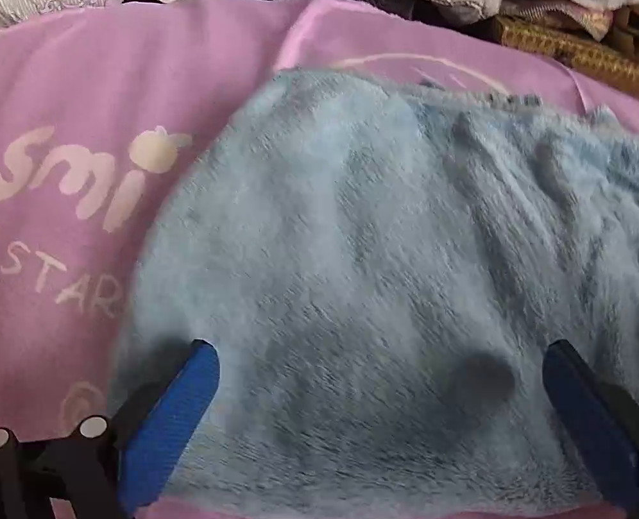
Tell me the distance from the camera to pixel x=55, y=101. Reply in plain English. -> Pixel x=55, y=101 is at a depth of 0.24 m.
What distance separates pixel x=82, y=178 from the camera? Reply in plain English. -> Pixel x=82, y=178 appears at a camera distance of 0.20 m.
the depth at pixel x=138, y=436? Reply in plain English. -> The scene depth at pixel x=138, y=436 is 0.07 m.
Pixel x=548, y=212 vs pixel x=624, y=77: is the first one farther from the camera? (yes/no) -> No.
